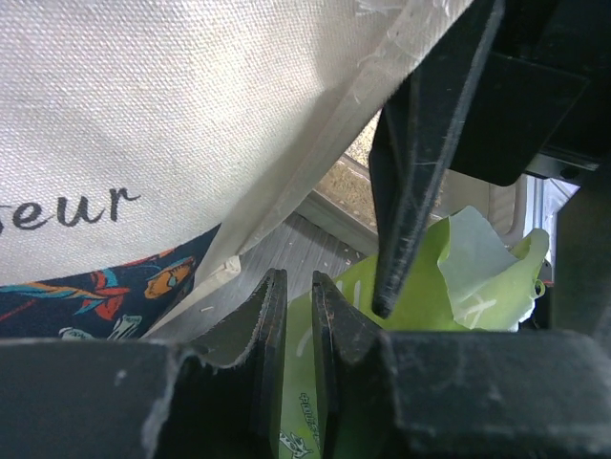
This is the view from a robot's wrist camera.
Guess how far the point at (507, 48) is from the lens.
12.8 cm
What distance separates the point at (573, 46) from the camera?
11.4 cm
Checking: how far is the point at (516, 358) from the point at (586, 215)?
11.4 cm
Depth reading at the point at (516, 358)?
3.3 cm
